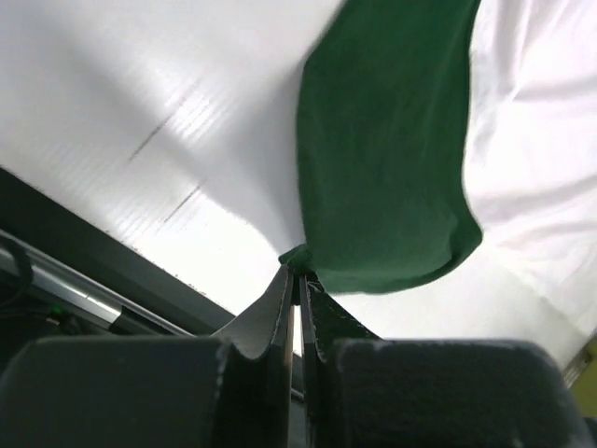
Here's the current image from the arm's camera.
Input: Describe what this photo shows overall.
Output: A dark gripper reaches in from the bottom of the view over a white surface where a dark green piece of fabric lies. Pale, wrinkled fabric is at the upper right, and a dark area with a metal bar is at the lower left.
Input: Can you tell how far the green sleeve seen at [392, 159] is from the camera (mm)? Digits only.
Output: 280
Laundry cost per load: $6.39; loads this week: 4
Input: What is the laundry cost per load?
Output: $6.39
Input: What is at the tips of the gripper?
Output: The corner of the dark green fabric
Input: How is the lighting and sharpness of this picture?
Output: The pale surface is brightly lit and washed out in places, and the picture is a little soft.
